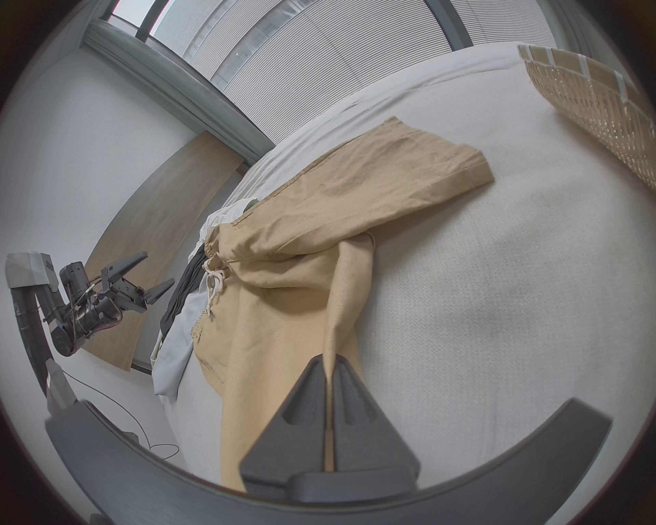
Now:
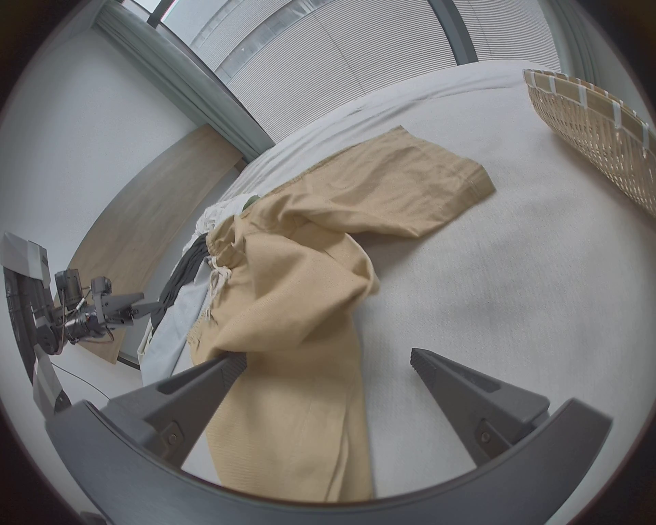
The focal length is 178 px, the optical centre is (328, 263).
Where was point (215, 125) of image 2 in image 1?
[214, 132]
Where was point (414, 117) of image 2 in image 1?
[409, 106]
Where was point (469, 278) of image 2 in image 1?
[468, 281]
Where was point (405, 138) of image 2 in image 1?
[399, 129]
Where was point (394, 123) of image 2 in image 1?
[388, 115]
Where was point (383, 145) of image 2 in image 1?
[377, 138]
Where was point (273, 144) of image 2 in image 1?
[273, 146]
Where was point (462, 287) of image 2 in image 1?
[460, 291]
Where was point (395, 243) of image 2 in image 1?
[388, 243]
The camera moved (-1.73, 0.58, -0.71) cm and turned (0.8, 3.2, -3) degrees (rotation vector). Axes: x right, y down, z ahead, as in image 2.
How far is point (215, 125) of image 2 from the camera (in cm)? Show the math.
Match in image 1: (214, 132)
Lens distortion: too large to triangulate
Estimated depth ≈ 91.5 cm
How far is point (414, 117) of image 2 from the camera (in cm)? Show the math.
Match in image 1: (409, 106)
Lens distortion: too large to triangulate
Estimated depth ≈ 25.3 cm
